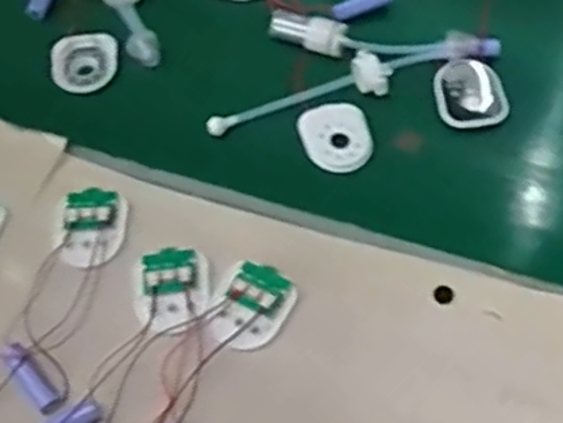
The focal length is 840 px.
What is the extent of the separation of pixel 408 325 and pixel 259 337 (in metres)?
0.10

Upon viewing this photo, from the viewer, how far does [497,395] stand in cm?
50.8

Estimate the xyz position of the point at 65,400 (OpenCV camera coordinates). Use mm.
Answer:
(-131, 115, 523)

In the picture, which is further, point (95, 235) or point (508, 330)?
point (95, 235)

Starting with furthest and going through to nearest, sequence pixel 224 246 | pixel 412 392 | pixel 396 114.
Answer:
pixel 396 114 → pixel 224 246 → pixel 412 392

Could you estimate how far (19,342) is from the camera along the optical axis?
0.54m

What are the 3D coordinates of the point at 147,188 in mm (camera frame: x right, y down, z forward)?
(-96, -17, 609)

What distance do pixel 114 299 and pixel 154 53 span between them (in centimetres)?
22.9

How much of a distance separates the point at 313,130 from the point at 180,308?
0.559 feet

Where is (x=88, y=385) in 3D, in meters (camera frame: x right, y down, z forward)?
(-0.118, 0.106, 0.523)

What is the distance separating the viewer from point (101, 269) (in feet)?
1.89

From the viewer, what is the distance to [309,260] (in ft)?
1.85

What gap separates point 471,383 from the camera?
1.680 feet

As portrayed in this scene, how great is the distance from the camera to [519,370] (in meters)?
0.51

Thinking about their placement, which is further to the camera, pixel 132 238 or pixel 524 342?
pixel 132 238

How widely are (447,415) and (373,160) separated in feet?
0.74

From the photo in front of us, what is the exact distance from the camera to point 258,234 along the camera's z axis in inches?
22.64

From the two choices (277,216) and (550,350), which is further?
(277,216)

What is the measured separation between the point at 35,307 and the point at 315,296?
0.18 m

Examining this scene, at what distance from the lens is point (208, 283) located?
0.56 m

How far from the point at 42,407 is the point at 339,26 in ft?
1.19

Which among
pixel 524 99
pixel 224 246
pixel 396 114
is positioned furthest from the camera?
pixel 524 99

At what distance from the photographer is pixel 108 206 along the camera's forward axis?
0.59 m
